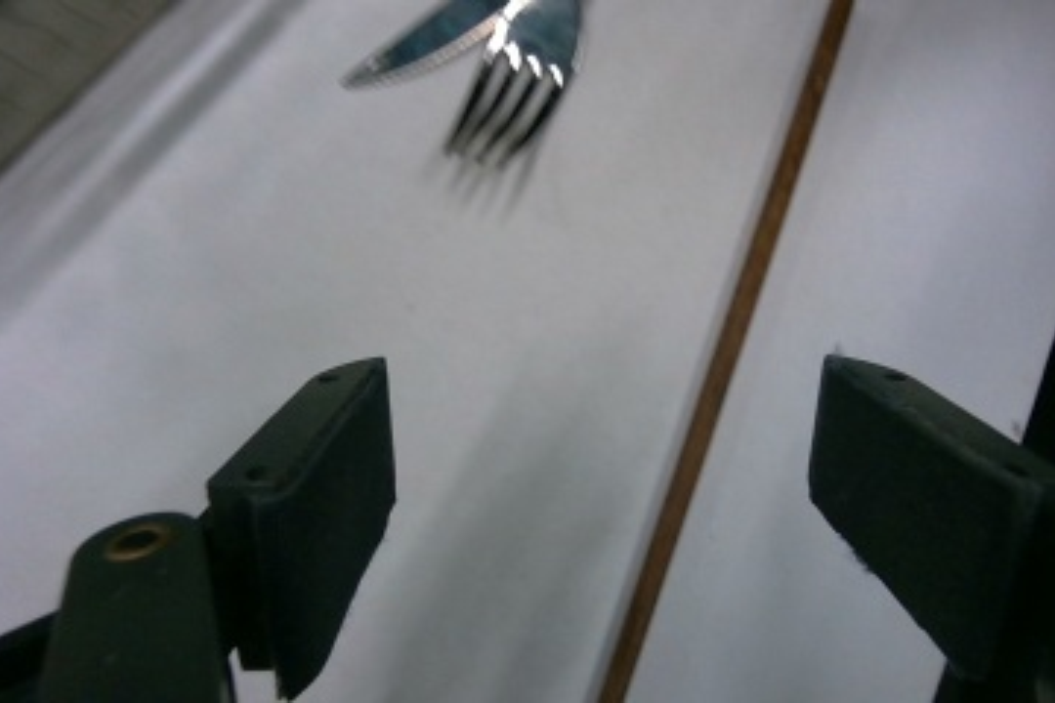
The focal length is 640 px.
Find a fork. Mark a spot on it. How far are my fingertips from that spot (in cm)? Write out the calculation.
Where the fingertips would meet: pixel (608, 394), depth: about 11.4 cm
Fork: pixel (528, 60), depth: about 17.4 cm
Ahead = object depth - fingertip depth = 17.4 - 11.4 = 6.0 cm
Right of the fingertips: about -1.6 cm
Down from the fingertips: about -8.8 cm
Total distance = sqrt(ahead^2 + right^2 + down^2) = sqrt(6.0^2 + (-1.6)^2 + (-8.8)^2) = 10.8 cm
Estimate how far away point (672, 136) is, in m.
0.172
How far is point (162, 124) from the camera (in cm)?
16.0
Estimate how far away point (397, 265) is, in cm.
15.5
